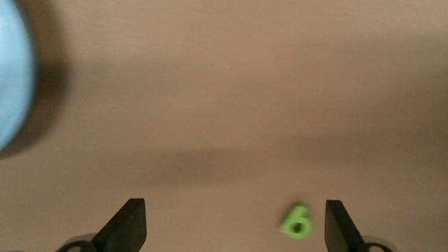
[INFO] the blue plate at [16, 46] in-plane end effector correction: 18.0 centimeters left; 9.9 centimeters up
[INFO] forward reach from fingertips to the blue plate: 8.7 centimeters
